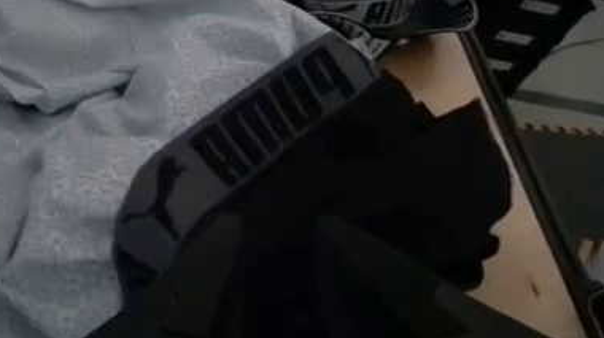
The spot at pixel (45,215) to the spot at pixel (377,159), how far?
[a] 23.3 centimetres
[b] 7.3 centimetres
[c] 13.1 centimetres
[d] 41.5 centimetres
[c]
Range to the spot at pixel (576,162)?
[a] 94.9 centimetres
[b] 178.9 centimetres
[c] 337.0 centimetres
[b]
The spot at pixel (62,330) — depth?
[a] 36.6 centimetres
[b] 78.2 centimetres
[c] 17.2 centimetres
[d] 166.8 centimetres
[c]
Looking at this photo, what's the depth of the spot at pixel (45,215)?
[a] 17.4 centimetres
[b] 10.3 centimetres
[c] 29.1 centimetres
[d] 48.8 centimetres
[a]
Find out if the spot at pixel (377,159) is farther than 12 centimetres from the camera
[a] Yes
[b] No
[a]
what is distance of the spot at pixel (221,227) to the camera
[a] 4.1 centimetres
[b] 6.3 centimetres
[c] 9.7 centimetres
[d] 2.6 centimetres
[c]
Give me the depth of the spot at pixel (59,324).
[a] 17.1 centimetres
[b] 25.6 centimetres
[a]
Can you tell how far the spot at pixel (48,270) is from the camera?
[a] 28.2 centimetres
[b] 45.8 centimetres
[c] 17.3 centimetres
[c]
